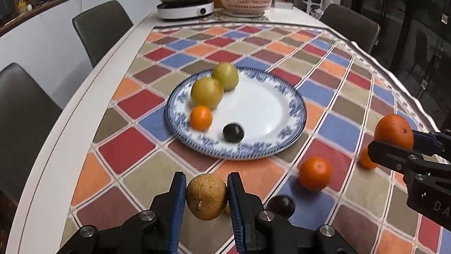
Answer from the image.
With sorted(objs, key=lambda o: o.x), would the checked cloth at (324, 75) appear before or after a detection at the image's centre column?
after

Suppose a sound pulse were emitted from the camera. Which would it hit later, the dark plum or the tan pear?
the dark plum

